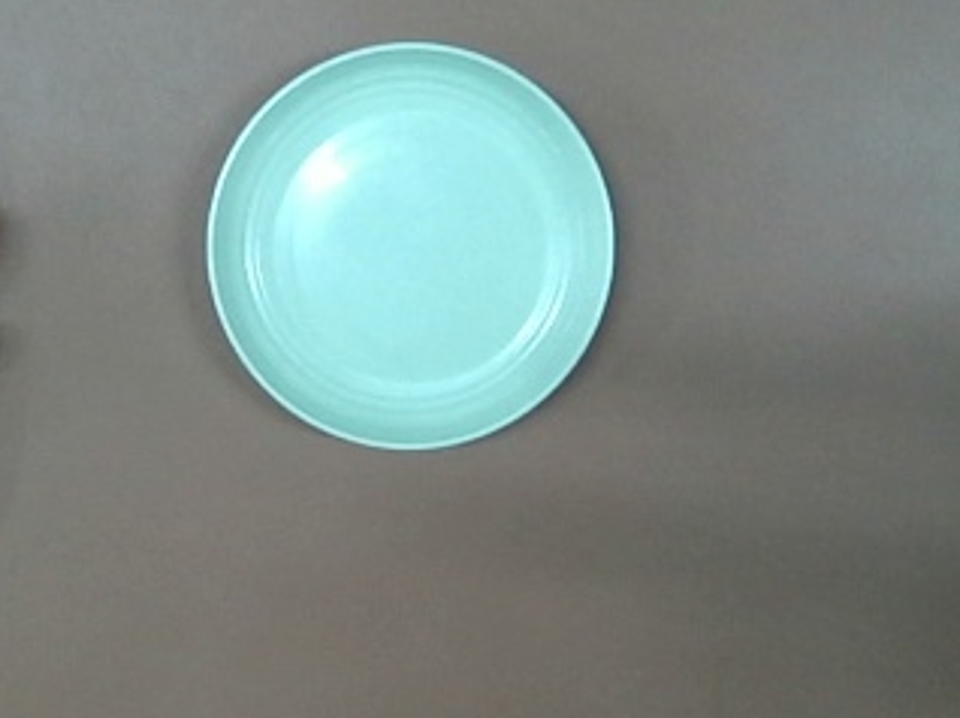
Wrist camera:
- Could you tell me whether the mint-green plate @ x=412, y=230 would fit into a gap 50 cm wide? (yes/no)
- Yes.
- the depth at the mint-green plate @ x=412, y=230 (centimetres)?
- Its depth is about 59.0 cm.
